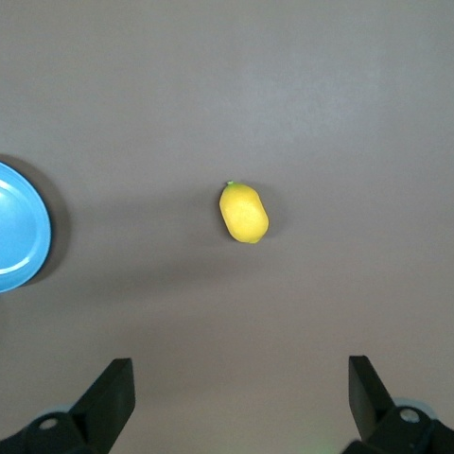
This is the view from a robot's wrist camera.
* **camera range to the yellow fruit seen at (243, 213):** 19.2in
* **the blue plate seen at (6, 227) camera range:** 20.4in
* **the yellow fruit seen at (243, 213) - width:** 2.2in
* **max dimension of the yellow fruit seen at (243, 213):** 3.6in
